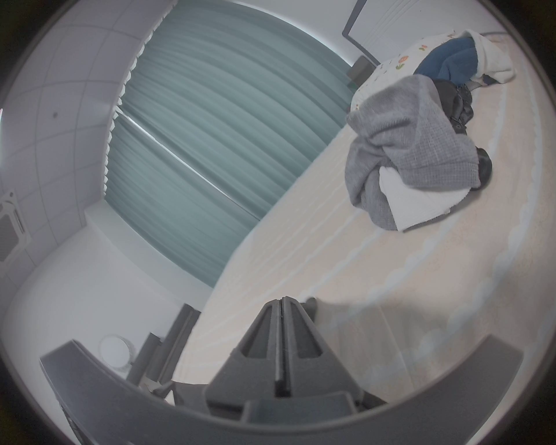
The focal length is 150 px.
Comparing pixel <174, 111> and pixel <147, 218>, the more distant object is pixel <147, 218>.
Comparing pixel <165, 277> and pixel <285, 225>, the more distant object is pixel <165, 277>.
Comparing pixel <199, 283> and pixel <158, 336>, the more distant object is pixel <199, 283>.
